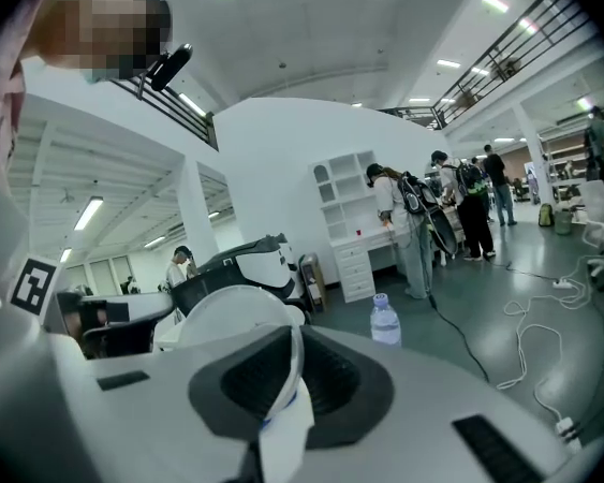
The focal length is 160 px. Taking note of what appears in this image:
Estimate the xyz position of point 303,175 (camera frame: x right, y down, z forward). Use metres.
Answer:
(0.020, -0.983, 2.308)

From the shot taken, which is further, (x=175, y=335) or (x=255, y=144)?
(x=255, y=144)

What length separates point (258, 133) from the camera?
2.299 meters

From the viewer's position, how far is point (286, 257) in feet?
6.165

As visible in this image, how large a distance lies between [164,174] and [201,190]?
43.61 inches

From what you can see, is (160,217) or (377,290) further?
(160,217)

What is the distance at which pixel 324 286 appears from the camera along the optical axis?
226.8 centimetres

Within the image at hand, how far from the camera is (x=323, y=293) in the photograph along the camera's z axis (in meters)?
1.973

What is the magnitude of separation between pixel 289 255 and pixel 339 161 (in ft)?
4.867

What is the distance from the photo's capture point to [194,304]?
0.732 m

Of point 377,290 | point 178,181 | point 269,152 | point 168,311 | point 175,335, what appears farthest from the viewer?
point 269,152

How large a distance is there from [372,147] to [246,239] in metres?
2.447

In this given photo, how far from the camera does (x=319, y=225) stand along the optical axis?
93.24 inches

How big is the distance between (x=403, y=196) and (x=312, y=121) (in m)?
1.872

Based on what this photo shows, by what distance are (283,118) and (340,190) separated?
1.524 metres

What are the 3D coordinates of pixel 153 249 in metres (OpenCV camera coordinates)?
(-5.233, 0.259, 4.453)

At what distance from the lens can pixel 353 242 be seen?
1.817 m

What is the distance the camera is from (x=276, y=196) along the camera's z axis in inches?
93.49

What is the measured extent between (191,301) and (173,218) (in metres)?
4.421

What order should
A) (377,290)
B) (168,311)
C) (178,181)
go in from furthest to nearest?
1. (377,290)
2. (178,181)
3. (168,311)

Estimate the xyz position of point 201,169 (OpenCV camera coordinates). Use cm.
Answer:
(-140.9, -103.1, 193.2)

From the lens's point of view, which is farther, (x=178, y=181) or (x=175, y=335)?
(x=178, y=181)

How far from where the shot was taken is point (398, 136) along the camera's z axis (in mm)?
2146
